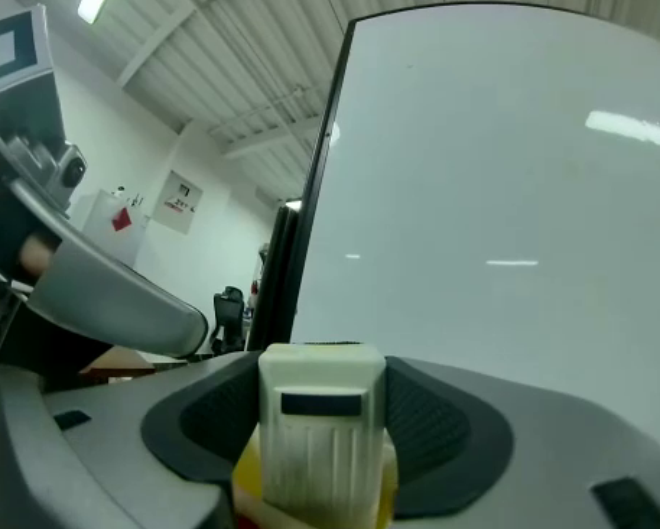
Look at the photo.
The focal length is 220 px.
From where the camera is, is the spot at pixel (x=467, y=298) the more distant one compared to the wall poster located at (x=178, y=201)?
no
